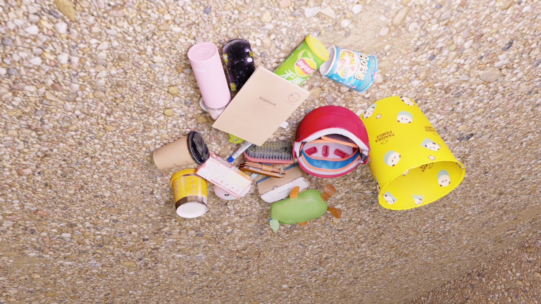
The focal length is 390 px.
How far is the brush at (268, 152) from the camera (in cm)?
113.6
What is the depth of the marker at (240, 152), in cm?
111.7
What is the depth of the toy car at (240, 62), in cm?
88.3
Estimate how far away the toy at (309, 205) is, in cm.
130.2
